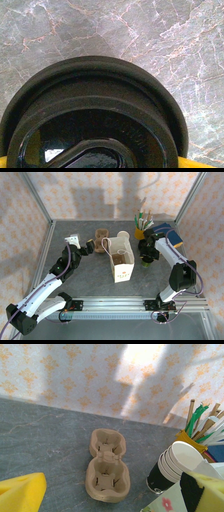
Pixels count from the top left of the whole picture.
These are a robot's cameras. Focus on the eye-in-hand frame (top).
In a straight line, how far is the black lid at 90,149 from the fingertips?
Approximately 1.5 cm
